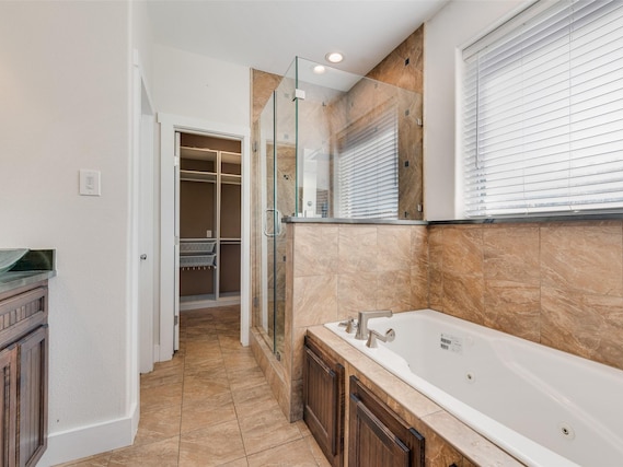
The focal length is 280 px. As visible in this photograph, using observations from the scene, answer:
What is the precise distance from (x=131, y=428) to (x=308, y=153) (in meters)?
2.12

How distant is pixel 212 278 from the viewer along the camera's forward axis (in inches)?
174

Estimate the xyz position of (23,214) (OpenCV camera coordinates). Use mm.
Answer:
(-1347, -87, 1388)

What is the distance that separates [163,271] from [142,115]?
135 cm

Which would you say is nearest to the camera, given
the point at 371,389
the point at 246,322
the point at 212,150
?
the point at 371,389

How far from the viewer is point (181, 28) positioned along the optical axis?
95.5 inches

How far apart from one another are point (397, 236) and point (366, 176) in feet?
2.71

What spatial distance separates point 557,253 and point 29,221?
101 inches

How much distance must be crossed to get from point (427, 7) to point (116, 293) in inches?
109

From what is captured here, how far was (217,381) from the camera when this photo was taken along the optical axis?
7.14ft

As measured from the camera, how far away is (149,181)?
95.5 inches

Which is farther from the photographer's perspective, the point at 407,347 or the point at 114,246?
the point at 407,347

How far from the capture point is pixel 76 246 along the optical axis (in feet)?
4.76

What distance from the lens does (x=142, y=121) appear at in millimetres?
2483

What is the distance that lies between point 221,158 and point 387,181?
105 inches

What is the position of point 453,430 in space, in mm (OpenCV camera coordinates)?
(415, 572, 809)

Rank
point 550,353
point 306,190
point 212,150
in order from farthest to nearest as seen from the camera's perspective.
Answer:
point 212,150 → point 306,190 → point 550,353

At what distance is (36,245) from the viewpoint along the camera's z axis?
139 cm

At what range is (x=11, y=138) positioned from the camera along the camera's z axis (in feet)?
4.52

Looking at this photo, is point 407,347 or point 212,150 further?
point 212,150

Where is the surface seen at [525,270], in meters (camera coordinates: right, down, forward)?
(1.17, 0.20, 1.51)

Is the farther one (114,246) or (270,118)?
(270,118)

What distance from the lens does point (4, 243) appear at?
53.6 inches
